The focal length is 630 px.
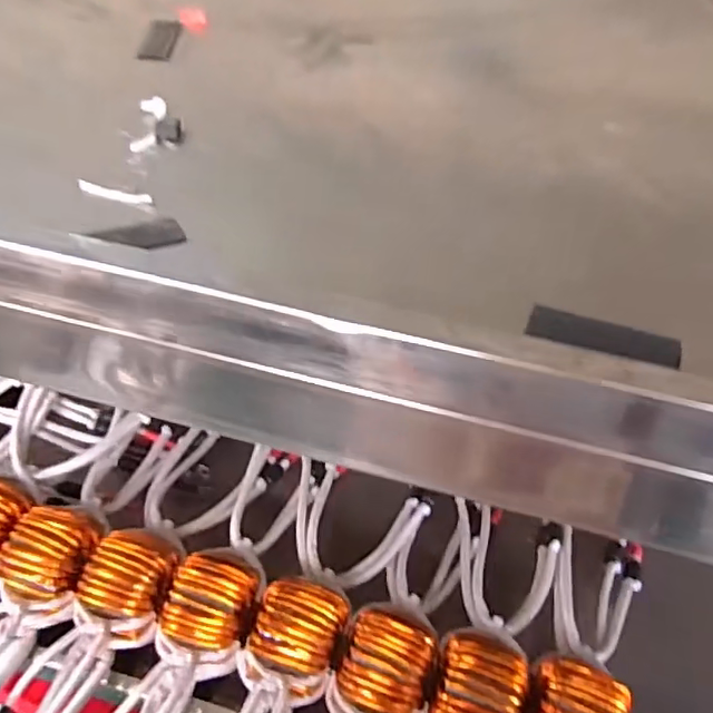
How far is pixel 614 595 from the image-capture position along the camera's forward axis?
54.4 centimetres

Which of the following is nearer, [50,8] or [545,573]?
[50,8]

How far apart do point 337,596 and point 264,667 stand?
2.92 inches

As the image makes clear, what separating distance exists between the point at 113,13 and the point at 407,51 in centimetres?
18.0

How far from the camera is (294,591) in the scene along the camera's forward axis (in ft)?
1.51

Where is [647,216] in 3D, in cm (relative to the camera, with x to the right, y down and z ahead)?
(12.0, -5.4, 27.6)

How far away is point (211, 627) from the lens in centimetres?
45.1

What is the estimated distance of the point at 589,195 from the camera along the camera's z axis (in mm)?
286

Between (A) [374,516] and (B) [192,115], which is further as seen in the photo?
(A) [374,516]

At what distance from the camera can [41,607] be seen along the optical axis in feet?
1.50

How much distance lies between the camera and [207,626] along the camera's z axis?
0.45 m

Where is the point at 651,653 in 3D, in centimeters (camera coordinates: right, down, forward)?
(33.2, 33.6, 67.8)

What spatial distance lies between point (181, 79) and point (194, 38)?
0.06 metres

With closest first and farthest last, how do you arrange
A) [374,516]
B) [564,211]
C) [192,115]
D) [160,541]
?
1. [564,211]
2. [192,115]
3. [160,541]
4. [374,516]

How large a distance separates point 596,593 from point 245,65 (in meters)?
0.48

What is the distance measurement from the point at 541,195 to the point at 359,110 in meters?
0.11

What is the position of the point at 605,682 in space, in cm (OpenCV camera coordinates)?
(18.3, 24.0, 43.8)

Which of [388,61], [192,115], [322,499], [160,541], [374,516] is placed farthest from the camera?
[374,516]

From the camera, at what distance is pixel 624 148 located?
32.5cm

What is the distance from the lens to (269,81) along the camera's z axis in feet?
1.17

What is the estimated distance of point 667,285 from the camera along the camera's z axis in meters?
0.23

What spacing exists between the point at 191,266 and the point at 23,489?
0.41m

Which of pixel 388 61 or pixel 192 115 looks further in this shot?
pixel 388 61
